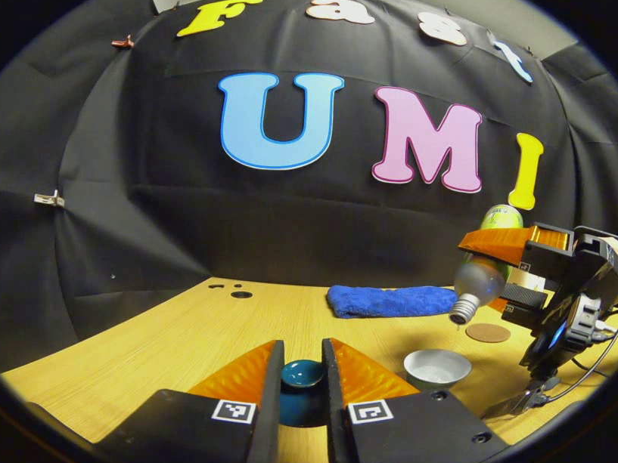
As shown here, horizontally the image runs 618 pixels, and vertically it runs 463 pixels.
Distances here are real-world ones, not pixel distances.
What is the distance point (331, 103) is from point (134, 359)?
0.731m

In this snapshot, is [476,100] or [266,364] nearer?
[266,364]

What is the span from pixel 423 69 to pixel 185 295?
3.366 ft

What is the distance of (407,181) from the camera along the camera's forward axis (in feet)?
2.002

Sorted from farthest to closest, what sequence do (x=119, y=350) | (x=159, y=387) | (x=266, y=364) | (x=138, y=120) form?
(x=138, y=120)
(x=119, y=350)
(x=159, y=387)
(x=266, y=364)

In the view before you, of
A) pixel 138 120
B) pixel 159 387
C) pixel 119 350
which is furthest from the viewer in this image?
pixel 138 120

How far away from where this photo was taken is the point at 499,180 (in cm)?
59.9

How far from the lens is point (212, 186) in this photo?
1.964 feet

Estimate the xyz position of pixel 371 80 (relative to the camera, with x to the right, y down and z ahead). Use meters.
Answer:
(0.181, -0.491, 0.552)

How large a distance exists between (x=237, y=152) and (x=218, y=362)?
0.530 m

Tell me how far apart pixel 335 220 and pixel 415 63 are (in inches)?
25.79

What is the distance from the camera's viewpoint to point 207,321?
394mm

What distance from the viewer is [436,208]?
632 mm

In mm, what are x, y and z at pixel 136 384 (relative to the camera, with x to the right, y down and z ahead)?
(-189, 193, 164)

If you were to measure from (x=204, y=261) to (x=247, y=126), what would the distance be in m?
0.457

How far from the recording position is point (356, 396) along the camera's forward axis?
0.073 m

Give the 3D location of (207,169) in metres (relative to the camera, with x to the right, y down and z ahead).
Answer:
(-0.266, -0.186, 0.581)

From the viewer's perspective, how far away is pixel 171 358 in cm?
24.2

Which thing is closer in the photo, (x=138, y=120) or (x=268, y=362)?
(x=268, y=362)

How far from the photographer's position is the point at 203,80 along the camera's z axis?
0.525 metres

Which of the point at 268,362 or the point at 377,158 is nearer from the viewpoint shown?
the point at 268,362

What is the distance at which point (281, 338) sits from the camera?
1.195 feet

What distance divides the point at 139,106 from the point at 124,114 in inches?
2.19
